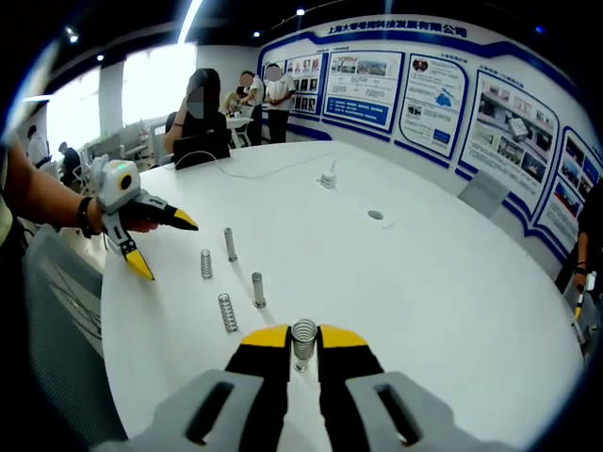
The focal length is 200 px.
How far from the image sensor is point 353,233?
0.40 metres

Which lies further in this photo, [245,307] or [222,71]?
[222,71]

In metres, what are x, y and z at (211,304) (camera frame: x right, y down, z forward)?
(-0.124, 0.095, 0.233)

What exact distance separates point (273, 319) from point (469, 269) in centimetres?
43.4

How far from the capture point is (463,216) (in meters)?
0.56

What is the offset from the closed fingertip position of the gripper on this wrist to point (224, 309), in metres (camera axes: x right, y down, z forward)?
(-0.108, 0.037, 0.105)

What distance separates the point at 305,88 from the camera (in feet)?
8.86

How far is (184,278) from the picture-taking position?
257mm

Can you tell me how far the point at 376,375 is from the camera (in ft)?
0.18

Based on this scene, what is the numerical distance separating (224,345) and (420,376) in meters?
0.25

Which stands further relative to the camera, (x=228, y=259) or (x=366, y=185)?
(x=366, y=185)

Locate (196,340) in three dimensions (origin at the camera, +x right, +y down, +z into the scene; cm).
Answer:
(-13.0, 12.9, 18.8)

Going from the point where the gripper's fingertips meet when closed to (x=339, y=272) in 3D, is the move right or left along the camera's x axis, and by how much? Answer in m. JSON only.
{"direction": "right", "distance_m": 0.051}

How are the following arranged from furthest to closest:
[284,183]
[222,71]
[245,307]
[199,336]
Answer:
[222,71], [284,183], [245,307], [199,336]

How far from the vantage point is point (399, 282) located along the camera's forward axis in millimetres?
299

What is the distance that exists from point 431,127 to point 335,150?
55.54 inches

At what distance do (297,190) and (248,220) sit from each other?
0.601 feet

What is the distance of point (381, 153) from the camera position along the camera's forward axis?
216.3cm

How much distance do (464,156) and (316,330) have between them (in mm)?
2118

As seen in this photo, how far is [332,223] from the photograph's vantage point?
414mm

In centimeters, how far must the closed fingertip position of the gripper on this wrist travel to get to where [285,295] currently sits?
14.3

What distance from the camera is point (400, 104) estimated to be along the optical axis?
1664 mm

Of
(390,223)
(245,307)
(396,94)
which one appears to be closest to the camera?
(245,307)

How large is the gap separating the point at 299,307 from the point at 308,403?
0.418 ft

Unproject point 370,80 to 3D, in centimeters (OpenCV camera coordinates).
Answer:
(80.2, -185.5, 178.5)

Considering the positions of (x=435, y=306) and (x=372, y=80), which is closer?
(x=435, y=306)

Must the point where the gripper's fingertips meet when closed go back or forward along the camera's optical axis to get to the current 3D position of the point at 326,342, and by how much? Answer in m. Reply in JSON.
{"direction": "back", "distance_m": 0.038}
